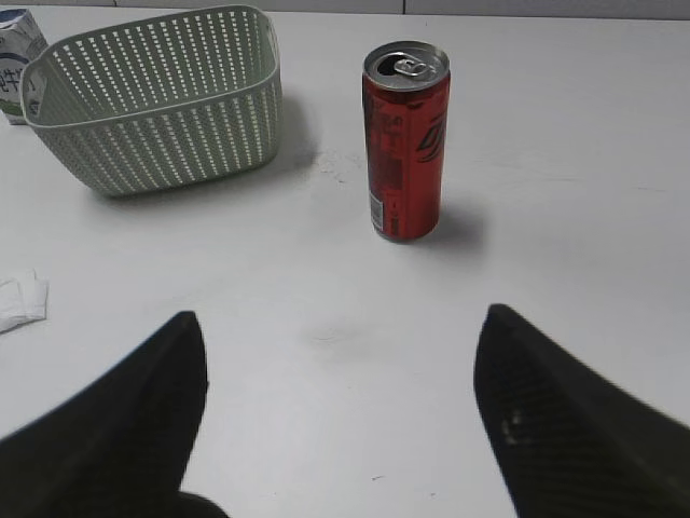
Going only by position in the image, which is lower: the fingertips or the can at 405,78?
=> The fingertips are lower in the image.
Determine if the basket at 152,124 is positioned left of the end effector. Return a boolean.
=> True
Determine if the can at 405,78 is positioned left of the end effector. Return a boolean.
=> False
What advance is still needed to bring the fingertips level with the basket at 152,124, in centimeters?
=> That'd be 29.2 cm.
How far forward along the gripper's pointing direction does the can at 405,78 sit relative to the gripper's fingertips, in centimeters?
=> Close to 21.6 cm.
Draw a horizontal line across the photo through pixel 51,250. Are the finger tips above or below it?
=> In the photo, the finger tips are below pixel 51,250.
